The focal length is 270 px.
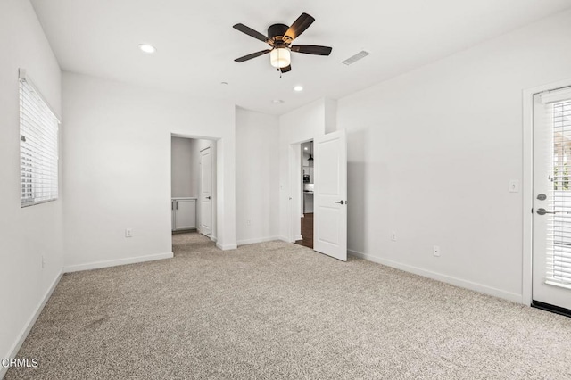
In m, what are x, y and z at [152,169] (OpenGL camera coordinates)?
(-2.12, 0.32, -4.22)

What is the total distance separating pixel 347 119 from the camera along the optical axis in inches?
179

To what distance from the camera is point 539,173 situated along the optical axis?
2.54 m

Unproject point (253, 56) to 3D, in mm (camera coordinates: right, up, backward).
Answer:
(-326, 1373, -2730)

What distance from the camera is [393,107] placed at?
12.5ft

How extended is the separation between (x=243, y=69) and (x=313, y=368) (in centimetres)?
338

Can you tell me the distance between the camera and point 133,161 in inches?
161

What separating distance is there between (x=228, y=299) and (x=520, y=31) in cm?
398

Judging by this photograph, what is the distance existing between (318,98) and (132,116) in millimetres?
3044

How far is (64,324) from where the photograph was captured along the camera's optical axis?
2.23 meters

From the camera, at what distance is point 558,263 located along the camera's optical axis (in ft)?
8.04

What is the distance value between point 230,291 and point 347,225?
2.39m

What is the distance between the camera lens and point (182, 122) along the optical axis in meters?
4.48

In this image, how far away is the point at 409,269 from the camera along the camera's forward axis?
360 cm

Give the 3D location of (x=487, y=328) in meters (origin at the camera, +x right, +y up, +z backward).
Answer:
(1.65, -1.14, -2.17)

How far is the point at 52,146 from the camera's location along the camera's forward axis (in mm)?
3080

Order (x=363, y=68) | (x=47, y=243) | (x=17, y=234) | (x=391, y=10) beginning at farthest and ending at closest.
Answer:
(x=363, y=68) → (x=47, y=243) → (x=391, y=10) → (x=17, y=234)

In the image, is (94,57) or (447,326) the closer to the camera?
(447,326)

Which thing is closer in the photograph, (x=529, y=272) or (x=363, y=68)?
(x=529, y=272)

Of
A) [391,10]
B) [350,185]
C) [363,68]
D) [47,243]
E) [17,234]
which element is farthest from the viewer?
[350,185]

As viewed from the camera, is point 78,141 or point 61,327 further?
point 78,141

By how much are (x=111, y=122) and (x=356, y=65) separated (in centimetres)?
358

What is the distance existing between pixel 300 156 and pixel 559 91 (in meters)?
3.94
